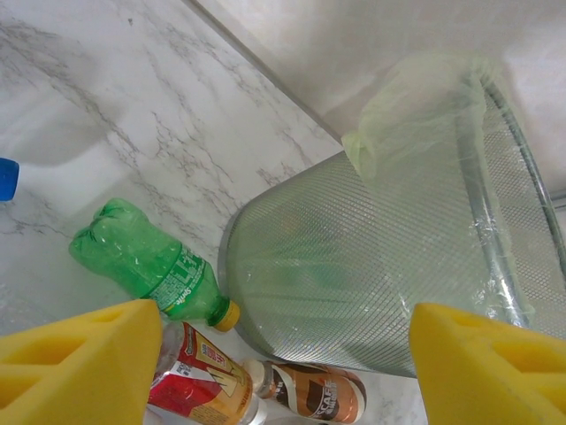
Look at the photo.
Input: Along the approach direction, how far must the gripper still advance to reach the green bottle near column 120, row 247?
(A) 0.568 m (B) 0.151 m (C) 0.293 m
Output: (B) 0.151 m
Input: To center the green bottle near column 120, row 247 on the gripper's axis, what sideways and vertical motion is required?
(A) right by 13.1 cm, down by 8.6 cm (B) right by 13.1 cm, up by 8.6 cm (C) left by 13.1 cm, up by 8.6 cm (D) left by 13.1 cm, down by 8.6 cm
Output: (D) left by 13.1 cm, down by 8.6 cm
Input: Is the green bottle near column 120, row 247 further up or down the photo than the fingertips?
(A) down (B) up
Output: (B) up
